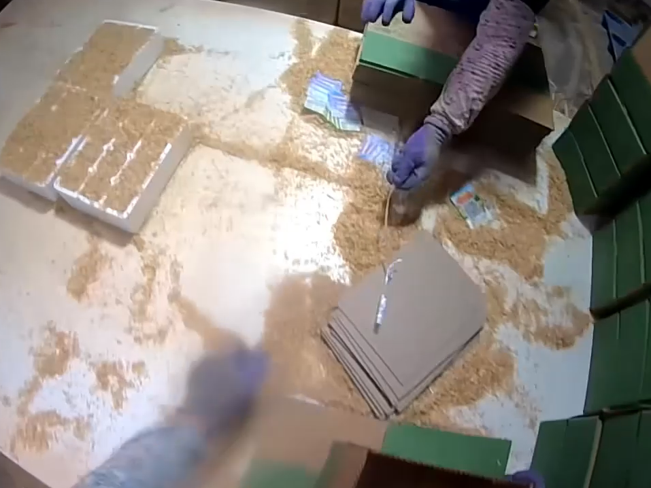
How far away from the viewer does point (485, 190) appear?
2.782 feet

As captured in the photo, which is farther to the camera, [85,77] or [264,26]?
[264,26]

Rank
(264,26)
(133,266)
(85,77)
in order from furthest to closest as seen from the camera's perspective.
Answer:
1. (264,26)
2. (85,77)
3. (133,266)

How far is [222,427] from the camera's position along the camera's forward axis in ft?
1.584

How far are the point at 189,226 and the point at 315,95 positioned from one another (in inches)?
15.56

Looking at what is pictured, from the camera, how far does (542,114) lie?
760mm

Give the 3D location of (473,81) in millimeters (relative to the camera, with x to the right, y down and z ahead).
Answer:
(269, -277, 664)

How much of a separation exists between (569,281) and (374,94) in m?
0.601

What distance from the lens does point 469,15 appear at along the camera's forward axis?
2.840ft

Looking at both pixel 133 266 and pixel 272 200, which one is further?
pixel 272 200

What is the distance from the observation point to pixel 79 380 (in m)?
0.609

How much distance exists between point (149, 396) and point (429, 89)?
851mm

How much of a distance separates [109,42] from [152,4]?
0.272m

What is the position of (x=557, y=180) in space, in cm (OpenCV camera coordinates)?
(56.6, -14.1, 89.0)

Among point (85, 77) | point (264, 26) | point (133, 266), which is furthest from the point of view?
point (264, 26)

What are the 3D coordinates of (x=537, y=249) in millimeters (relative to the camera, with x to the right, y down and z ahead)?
(462, 16, 823)

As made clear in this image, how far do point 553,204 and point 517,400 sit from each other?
44.2 cm

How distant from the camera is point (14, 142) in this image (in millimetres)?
688

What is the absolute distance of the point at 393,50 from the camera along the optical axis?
0.786m

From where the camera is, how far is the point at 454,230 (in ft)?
2.637

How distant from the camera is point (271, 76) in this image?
35.66 inches

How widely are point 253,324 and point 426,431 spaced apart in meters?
0.353
